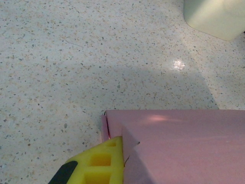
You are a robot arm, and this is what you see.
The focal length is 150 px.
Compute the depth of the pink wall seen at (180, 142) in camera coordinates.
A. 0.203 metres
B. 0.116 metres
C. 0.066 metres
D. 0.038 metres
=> C
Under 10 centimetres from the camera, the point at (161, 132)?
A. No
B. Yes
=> B
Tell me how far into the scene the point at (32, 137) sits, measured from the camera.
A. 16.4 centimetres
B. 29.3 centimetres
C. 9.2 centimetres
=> A
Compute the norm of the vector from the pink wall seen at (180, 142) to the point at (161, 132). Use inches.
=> 0.5 inches.
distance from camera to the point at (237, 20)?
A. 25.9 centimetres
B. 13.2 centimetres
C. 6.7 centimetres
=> A
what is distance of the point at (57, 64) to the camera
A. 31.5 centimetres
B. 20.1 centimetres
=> B
